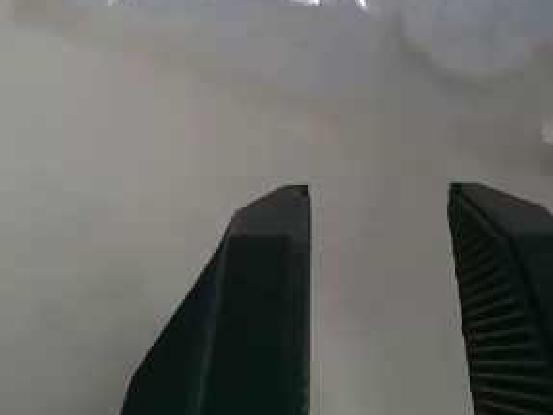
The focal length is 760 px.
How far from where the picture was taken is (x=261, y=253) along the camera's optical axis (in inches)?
2.99

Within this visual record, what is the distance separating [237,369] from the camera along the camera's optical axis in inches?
2.58

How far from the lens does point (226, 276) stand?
0.074 meters

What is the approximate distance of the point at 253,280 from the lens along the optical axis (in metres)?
0.073

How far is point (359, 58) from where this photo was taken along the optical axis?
0.551ft

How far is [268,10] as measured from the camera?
0.171 metres

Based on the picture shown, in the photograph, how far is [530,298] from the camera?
7.0 cm

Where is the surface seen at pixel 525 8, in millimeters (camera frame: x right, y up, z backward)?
(59, 47, -177)

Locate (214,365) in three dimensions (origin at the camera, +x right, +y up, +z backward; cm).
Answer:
(-0.5, -1.3, -6.6)

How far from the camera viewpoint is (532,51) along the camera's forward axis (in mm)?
172

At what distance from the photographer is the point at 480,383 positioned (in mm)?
82
